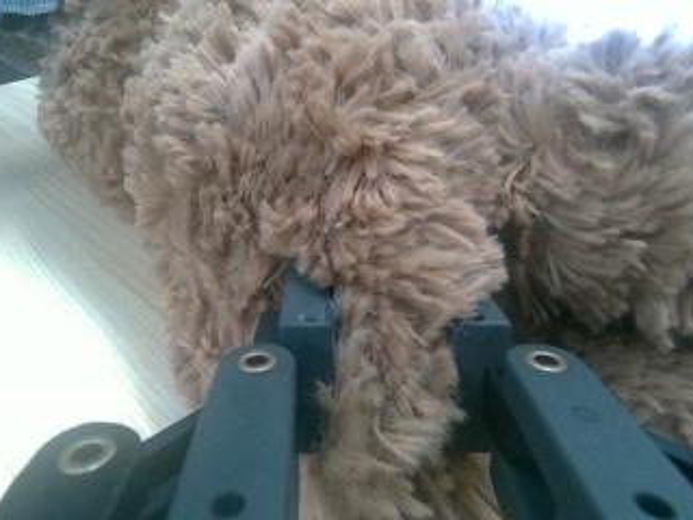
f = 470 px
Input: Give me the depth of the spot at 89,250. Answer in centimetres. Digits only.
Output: 22.0
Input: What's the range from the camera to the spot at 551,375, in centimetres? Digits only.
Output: 6.8
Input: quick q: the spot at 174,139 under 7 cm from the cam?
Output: no
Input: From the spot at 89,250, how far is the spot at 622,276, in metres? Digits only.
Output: 0.218
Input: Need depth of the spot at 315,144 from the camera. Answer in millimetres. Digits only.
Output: 90
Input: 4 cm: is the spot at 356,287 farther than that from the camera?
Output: yes
